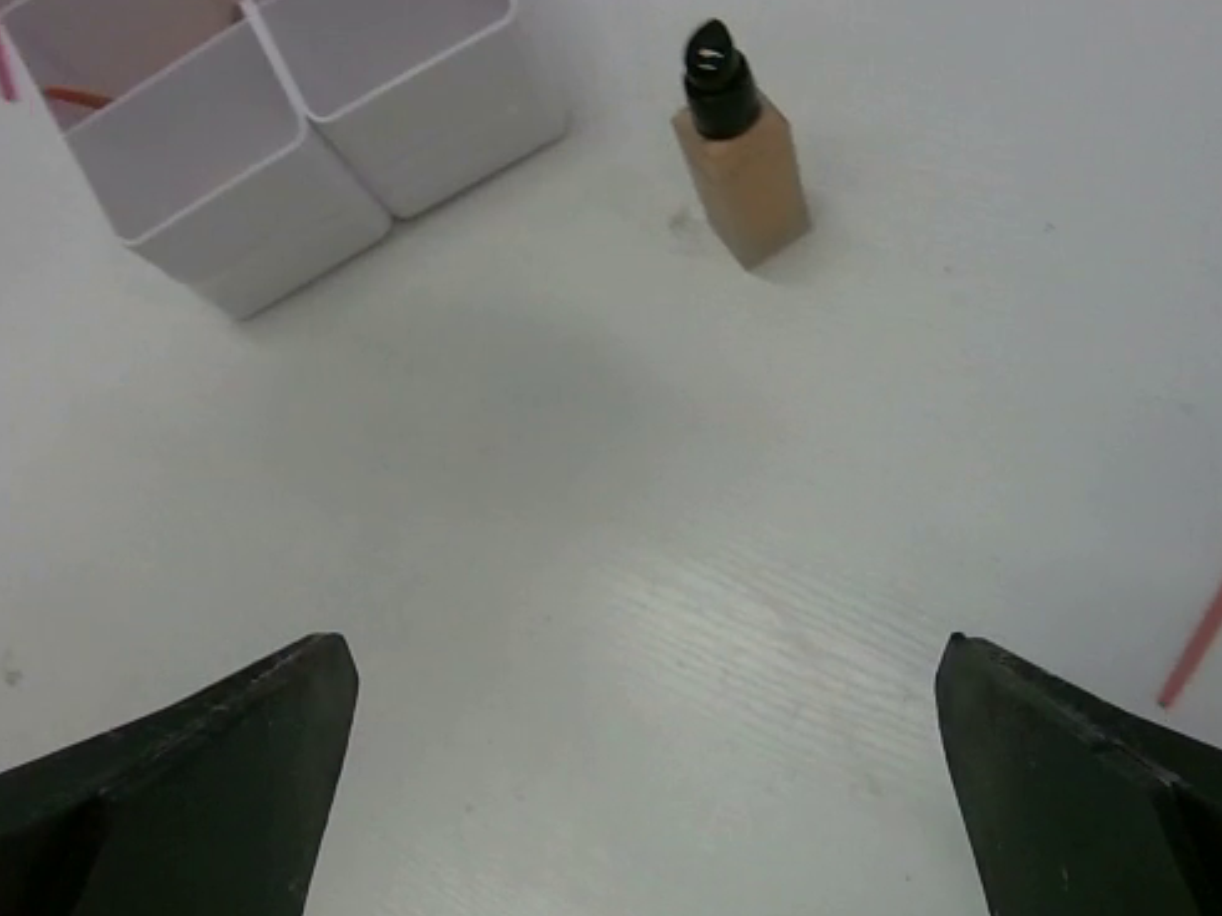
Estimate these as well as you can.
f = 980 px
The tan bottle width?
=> 3.5 centimetres
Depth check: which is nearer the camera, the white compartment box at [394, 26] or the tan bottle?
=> the tan bottle
